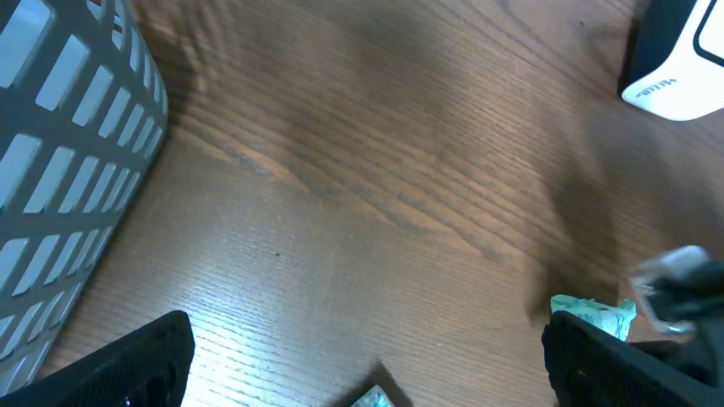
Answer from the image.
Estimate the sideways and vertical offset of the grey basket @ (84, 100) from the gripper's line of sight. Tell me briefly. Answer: I'd say 10.2 cm to the left and 4.8 cm up.
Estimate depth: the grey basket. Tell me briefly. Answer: About 13.3 cm.
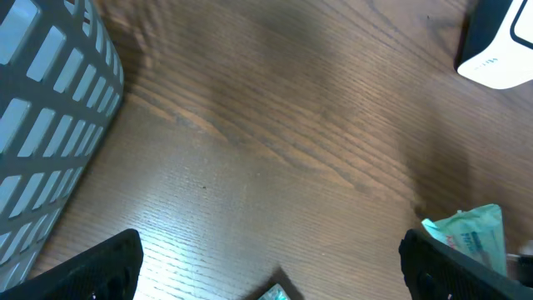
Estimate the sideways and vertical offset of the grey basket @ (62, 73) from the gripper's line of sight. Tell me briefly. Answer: I'd say 10.2 cm to the left and 4.8 cm up.
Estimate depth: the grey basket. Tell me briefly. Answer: About 13.3 cm.
